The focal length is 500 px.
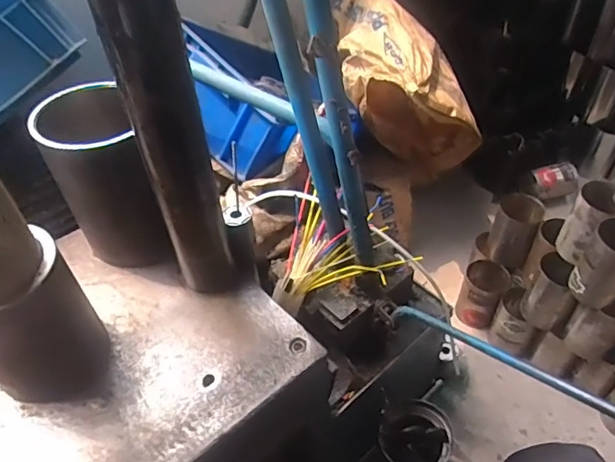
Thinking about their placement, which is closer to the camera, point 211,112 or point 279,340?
point 279,340

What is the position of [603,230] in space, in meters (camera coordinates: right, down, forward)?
(0.500, -0.001, 0.810)

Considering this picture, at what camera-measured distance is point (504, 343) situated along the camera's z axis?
101.9 cm

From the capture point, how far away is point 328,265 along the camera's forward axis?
0.74 meters

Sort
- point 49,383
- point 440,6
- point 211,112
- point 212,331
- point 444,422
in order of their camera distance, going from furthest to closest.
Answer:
point 440,6
point 211,112
point 444,422
point 212,331
point 49,383

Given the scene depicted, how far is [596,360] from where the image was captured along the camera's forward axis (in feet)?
2.95

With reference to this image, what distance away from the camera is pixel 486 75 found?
52.14 inches

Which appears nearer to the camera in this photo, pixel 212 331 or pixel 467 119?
pixel 212 331

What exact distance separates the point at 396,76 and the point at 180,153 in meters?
0.62

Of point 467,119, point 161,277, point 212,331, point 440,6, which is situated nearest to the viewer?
point 212,331

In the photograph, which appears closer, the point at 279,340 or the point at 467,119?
the point at 279,340

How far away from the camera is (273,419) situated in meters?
0.66

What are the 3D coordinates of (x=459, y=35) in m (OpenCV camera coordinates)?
(0.401, -0.511, 1.325)

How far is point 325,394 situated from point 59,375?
309 millimetres

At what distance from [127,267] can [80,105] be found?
7.94 inches

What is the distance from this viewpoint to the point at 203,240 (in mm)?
587

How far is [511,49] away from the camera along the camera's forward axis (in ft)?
4.27

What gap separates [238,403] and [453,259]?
88.1cm

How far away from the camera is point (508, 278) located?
1.06 meters

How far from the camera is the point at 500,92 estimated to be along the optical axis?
52.89 inches

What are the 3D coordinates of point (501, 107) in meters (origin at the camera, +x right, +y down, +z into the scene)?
(0.531, -0.335, 1.357)

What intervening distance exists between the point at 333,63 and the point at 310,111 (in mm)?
95

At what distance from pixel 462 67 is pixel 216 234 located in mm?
1010
